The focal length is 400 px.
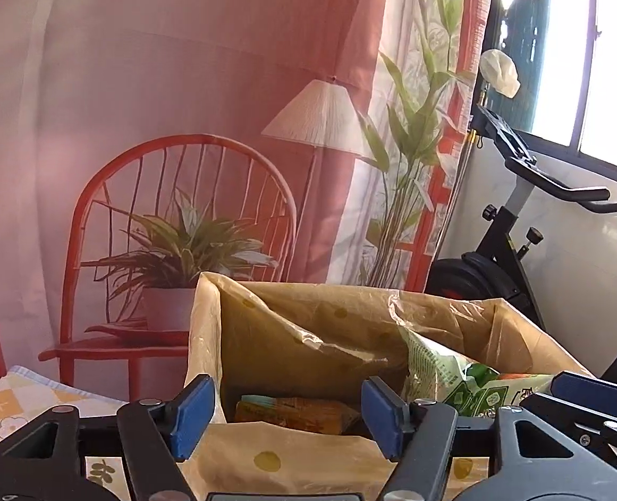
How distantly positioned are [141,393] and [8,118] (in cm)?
52.0

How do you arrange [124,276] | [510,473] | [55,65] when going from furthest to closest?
1. [124,276]
2. [55,65]
3. [510,473]

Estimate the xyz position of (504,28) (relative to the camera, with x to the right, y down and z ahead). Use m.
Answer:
(0.912, -1.050, 1.479)

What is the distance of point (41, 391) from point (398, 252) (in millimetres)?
823

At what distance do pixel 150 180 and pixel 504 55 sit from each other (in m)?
1.539

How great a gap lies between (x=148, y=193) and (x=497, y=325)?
487mm

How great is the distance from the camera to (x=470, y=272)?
4.007 feet

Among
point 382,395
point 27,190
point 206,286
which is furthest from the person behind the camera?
point 27,190

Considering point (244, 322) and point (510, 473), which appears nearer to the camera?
point (510, 473)

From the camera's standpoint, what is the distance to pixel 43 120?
0.413 metres

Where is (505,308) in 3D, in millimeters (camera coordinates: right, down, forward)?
(202, 55, 368)

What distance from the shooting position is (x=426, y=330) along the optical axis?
0.355 metres

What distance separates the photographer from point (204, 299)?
272mm

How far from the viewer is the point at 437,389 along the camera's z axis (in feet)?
0.928

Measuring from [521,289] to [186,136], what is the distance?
1050mm

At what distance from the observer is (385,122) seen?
2.597 feet

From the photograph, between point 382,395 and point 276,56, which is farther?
point 276,56

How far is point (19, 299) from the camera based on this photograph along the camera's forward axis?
463 millimetres

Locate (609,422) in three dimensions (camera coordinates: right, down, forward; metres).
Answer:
(0.127, 0.067, 0.119)

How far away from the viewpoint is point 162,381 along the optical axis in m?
0.671

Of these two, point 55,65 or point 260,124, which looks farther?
point 260,124

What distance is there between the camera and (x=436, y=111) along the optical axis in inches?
34.47

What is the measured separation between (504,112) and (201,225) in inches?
58.86
